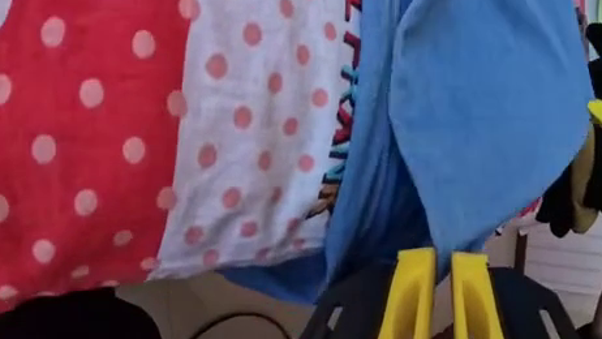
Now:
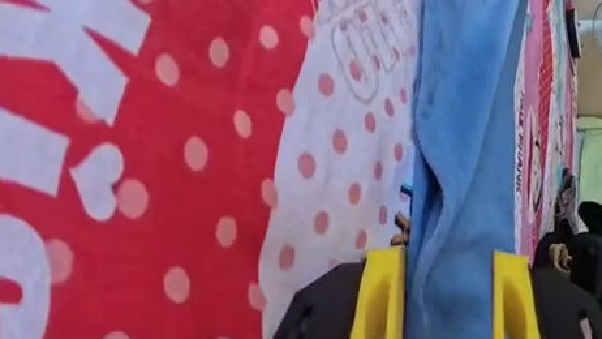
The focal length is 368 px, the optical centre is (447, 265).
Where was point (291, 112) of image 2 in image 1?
out of view
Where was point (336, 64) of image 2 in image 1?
out of view
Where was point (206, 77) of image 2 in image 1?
out of view
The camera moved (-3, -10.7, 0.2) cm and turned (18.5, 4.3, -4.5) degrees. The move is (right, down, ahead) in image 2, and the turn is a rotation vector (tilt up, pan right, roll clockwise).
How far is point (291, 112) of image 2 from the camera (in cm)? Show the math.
Match in image 1: out of view, so can't triangulate
Depth by eye ≈ 11.3 cm
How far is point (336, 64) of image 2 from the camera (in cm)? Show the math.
Match in image 1: out of view, so can't triangulate
Depth by eye ≈ 13.2 cm
